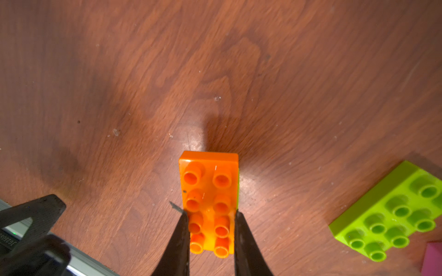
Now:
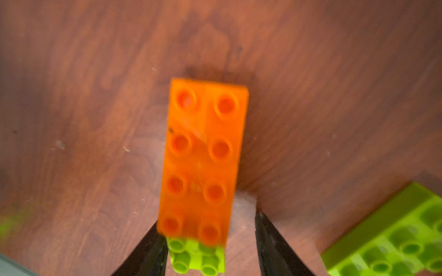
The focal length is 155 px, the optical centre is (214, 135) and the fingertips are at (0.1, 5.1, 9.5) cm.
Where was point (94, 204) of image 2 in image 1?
[137, 183]
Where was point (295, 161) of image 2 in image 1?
[309, 144]
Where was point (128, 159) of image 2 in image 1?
[171, 144]
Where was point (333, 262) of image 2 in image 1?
[339, 229]
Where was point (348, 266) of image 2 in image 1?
[351, 231]
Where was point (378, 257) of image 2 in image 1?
[375, 221]
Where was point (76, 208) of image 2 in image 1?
[121, 186]
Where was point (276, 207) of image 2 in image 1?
[292, 183]
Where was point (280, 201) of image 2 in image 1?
[296, 178]
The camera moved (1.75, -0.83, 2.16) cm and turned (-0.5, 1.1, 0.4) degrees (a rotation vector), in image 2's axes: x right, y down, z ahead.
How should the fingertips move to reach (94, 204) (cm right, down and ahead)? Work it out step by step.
Match in image 1: (137, 183)
Lens distortion: small
Corrected for the turn = (137, 183) rotated by (0.5, -1.1, -0.4) degrees = (134, 183)
Shift in x = 134 - 94 = 40 px
Pixels from centre = 134 - 214 = -80 px
Depth = (focal length × move right - pixels from centre × move ahead) / shift = (155 × 1.75 - (-80) × 2.16) / 40 = (271.25 - (-172.8)) / 40 = 444.05 / 40 = 11.1 cm
Right of the camera ≈ -8.7 cm
Down from the camera ≈ 4.6 cm
Offset = (right, down, depth) - fingertips = (-8.7, 4.6, 11.1) - (0.1, 5.1, 9.5) = (-8.8, -0.5, 1.6) cm
If I closed now, would that point be between the fingertips? no
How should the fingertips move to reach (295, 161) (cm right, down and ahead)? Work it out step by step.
Match in image 1: (309, 144)
Lens distortion: small
Corrected for the turn = (309, 144) rotated by (0.5, -1.1, -0.4) degrees = (305, 142)
Shift in y = 142 - 161 = -19 px
Pixels from centre = 142 - 135 = 7 px
Depth = (focal length × move down - pixels from centre × move ahead) / shift = (155 × (-0.83) - 7 × 2.16) / (-19) = (-128.65 - 15.12) / (-19) = -143.77 / (-19) = 7.6 cm
Right of the camera = (x - centre x) × depth / focal length = (295 - 214) × 7.6 / 155 = 4.0 cm
Down from the camera = (y - centre y) × depth / focal length = (161 - 135) × 7.6 / 155 = 1.3 cm
Offset = (right, down, depth) - fingertips = (4.0, 1.3, 7.6) - (0.1, 5.1, 9.5) = (3.9, -3.8, -1.9) cm
If I closed now, would that point be between the fingertips? no
